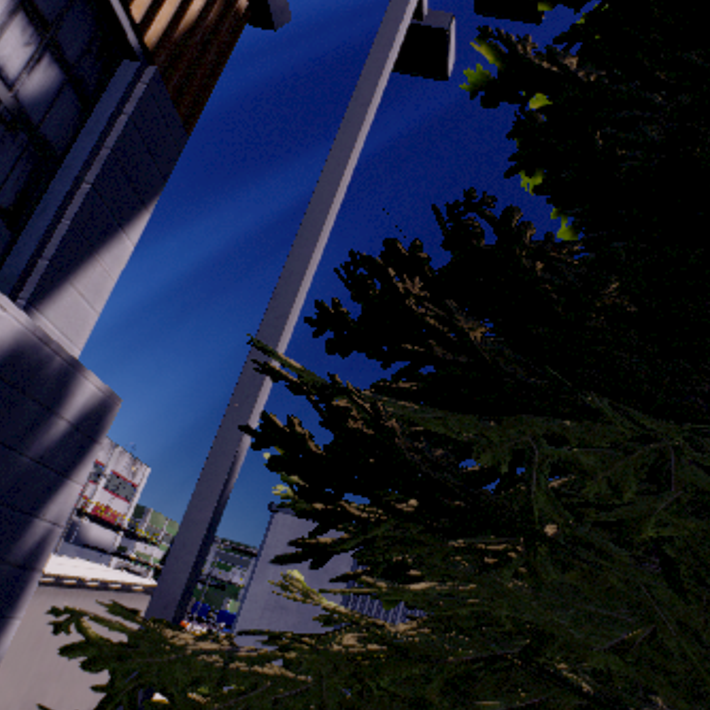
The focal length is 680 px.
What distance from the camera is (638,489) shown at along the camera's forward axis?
3.26m

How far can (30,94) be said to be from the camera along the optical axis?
9.63ft

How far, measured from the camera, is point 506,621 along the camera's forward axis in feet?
7.13

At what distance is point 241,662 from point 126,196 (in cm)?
235

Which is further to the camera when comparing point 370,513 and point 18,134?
point 370,513

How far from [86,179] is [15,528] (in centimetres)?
157

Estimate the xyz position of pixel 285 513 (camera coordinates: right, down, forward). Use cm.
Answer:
(-67, 160, 685)

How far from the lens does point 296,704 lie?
10.0 feet

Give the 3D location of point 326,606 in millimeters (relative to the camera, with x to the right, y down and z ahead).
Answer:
(-184, 1780, 4757)

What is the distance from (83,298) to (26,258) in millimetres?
389

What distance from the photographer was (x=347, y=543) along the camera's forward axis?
133 inches

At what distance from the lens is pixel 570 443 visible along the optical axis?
346 cm

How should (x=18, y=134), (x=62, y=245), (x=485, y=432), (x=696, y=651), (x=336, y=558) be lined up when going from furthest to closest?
(x=336, y=558), (x=485, y=432), (x=62, y=245), (x=18, y=134), (x=696, y=651)

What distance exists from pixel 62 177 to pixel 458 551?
2.46 m

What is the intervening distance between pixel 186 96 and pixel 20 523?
7.69 feet

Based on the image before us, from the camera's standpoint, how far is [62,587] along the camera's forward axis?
492 inches

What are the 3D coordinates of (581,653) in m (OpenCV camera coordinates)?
(0.75, 0.99, 2.17)

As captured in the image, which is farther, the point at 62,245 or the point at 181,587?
the point at 181,587

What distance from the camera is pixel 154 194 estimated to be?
12.3 ft

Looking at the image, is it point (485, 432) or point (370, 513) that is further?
point (485, 432)

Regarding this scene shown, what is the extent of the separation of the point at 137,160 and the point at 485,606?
106 inches

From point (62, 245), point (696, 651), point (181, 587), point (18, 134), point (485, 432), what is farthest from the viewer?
point (181, 587)

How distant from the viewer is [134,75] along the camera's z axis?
3420 millimetres
